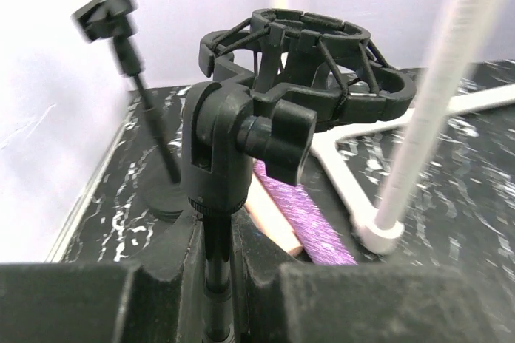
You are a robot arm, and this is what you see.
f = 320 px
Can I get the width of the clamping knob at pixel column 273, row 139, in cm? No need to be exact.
2

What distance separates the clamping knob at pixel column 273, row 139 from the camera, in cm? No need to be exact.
8

